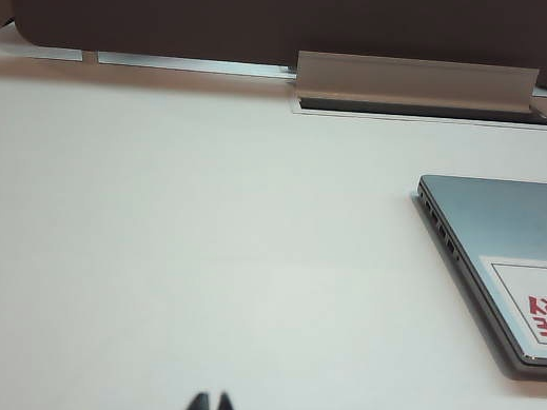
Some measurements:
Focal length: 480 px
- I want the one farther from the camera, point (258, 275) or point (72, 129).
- Measured from the camera, the farther of point (258, 275) and point (72, 129) is point (72, 129).
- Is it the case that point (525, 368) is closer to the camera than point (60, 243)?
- Yes
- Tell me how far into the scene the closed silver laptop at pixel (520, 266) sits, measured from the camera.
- The camera is separated from the closed silver laptop at pixel (520, 266) by 35.2cm.
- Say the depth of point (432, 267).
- In camera coordinates, point (432, 267) has a depth of 37.6cm.
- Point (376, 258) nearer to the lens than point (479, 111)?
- Yes
